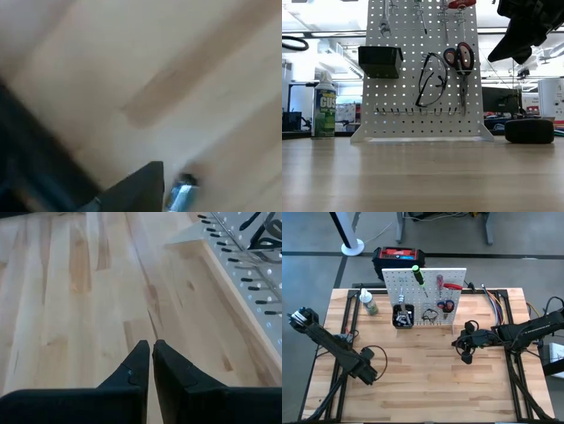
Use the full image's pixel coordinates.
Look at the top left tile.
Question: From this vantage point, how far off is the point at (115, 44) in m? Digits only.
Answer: 0.158

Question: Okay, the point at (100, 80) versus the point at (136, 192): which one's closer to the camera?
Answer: point at (136, 192)

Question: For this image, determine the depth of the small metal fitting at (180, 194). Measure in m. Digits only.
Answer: 0.158

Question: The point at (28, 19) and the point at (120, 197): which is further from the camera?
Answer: point at (28, 19)

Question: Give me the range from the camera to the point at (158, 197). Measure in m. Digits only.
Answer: 0.094

